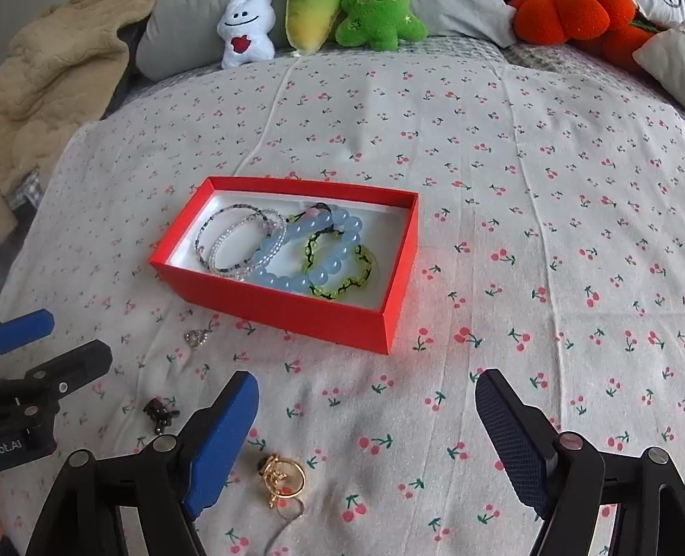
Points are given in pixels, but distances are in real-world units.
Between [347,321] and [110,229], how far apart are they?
0.34 metres

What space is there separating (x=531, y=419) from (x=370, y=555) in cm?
12.9

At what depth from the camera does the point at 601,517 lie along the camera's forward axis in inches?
4.43

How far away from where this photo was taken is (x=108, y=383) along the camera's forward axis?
0.22 m

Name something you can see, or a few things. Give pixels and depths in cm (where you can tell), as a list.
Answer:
- orange pumpkin cushion (573,15)
- red box (279,309): 20.0 cm

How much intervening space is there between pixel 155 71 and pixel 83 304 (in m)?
0.71

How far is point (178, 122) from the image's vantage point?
420 millimetres

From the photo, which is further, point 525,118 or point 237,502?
point 525,118

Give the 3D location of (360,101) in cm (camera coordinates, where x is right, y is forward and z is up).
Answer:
(1.9, 35.4, 20.8)

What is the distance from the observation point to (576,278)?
0.21 meters

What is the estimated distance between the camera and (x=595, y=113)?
11.57 inches

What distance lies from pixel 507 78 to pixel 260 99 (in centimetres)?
33.8

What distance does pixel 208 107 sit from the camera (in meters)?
0.42

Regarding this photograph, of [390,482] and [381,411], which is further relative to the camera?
[381,411]

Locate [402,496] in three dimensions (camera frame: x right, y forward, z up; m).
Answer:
(0.031, 0.153, -0.120)

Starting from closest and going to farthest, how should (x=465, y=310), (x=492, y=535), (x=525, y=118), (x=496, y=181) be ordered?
(x=492, y=535) < (x=465, y=310) < (x=496, y=181) < (x=525, y=118)

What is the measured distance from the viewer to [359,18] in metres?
0.46

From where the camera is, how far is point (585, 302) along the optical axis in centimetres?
19.8
